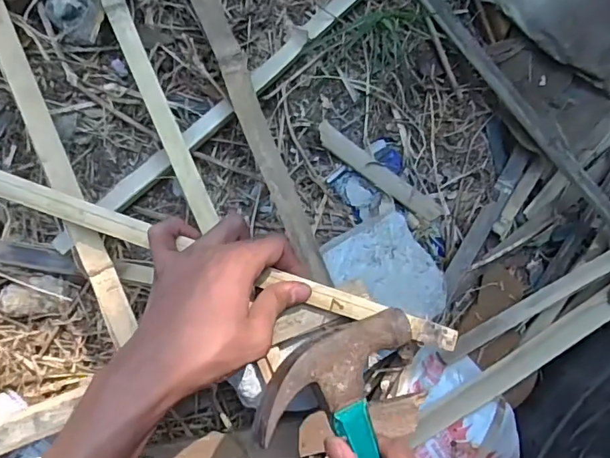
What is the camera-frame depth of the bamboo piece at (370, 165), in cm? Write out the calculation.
Edges: (318, 129), (439, 217)
Physical size parallel to the image plane ≈ 14.6 cm
Apparent size = √((439 - 318)² + (217 - 129)²) = 150 px
Focal length ≈ 480 px
Distance = focal length · physical size / apparent size = 480 · 14.6 / 150 = 46.7 cm
